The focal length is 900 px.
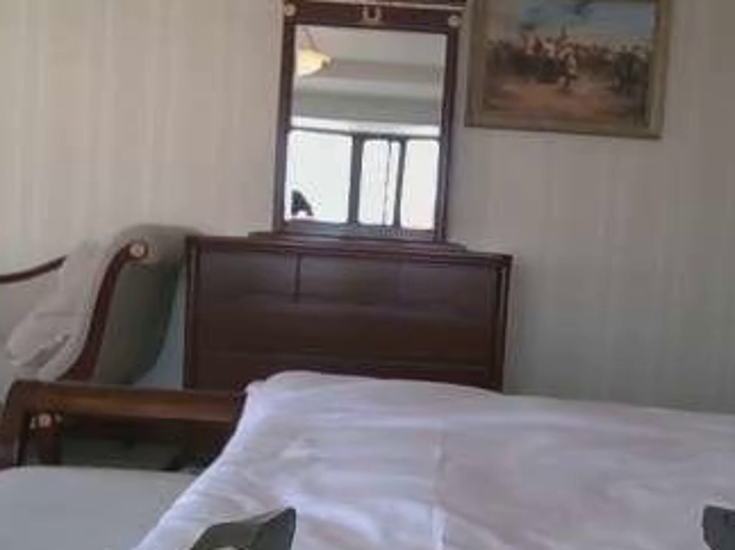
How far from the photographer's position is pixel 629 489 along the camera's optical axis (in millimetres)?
1054

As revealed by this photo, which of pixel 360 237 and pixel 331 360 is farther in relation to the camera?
pixel 360 237

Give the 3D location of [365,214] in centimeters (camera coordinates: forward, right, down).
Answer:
(365.9, -0.1, -23.9)

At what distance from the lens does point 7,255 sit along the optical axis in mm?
3790

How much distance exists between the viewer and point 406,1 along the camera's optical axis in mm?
3564

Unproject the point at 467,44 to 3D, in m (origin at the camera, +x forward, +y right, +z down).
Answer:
(3.628, 0.409, -0.924)

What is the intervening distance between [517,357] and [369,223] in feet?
2.69

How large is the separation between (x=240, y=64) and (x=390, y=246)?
1.07 meters

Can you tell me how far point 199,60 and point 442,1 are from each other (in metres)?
1.00

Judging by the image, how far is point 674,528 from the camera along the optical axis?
0.91 m

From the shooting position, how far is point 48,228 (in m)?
3.78

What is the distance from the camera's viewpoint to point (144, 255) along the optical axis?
9.829 ft

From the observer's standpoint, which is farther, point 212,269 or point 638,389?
point 638,389

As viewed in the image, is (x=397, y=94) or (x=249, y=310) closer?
(x=249, y=310)

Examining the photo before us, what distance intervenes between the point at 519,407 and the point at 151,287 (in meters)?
2.03

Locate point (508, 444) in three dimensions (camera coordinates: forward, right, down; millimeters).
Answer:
(1230, 198, 237)

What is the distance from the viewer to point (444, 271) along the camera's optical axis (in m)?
3.19

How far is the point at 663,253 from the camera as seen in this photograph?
3.62 meters

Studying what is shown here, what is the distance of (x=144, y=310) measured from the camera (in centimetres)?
329.5

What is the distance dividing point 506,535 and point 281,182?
9.507 ft

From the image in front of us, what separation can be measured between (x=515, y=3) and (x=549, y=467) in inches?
112.09
